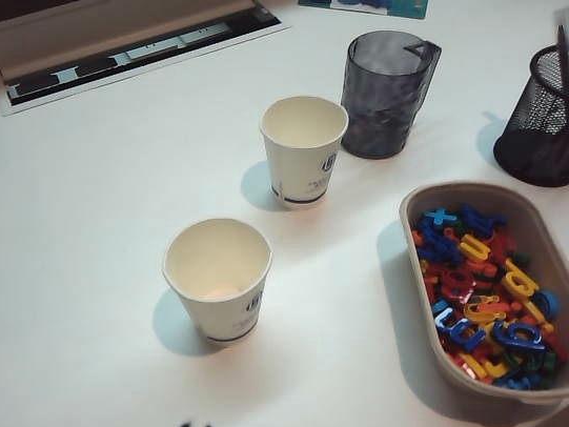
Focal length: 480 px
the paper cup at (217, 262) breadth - 7.0 centimetres
